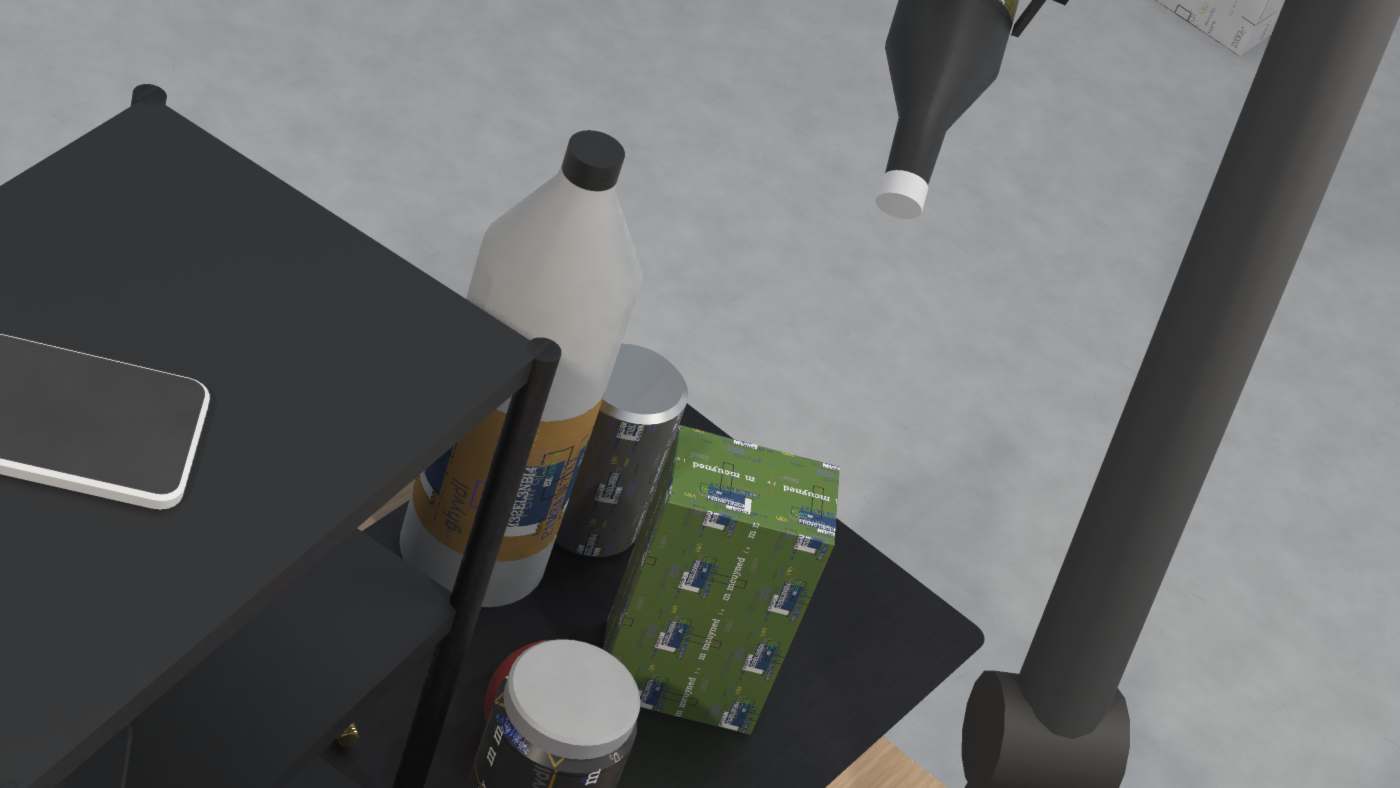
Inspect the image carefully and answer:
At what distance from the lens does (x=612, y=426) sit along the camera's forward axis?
5.020 feet

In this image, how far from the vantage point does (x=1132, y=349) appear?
11.212 ft

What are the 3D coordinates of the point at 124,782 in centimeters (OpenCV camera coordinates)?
(-25.0, 16.9, 116.6)

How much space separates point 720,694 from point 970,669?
145.0 cm

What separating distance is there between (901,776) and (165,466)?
0.614 meters

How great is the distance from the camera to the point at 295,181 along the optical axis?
3219 mm

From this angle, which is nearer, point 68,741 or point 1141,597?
point 68,741

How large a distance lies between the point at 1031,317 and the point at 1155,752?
69.5 centimetres

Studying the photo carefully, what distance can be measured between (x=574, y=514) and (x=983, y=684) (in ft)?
0.957

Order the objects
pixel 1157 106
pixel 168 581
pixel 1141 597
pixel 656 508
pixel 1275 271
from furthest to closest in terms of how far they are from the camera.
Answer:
pixel 1157 106
pixel 656 508
pixel 1141 597
pixel 1275 271
pixel 168 581

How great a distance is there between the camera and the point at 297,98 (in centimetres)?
333.3

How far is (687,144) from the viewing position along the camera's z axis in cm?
347.7

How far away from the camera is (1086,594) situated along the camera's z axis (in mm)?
1339

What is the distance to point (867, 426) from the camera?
3.177 m

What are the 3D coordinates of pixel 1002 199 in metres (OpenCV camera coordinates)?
(0.403, -0.259, 3.575)

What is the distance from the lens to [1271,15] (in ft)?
13.074

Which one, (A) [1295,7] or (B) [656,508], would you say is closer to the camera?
(A) [1295,7]
